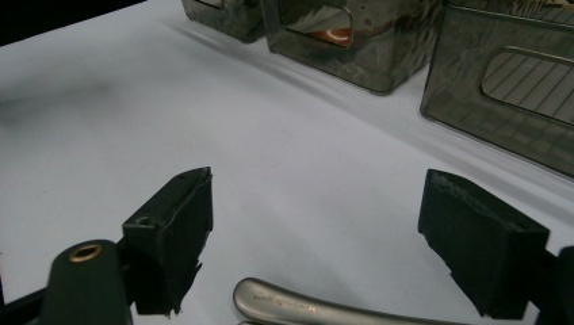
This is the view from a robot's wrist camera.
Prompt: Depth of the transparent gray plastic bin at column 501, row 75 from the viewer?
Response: ~9.2 inches.

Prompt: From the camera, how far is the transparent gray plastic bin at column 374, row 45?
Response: ~8.5 inches.

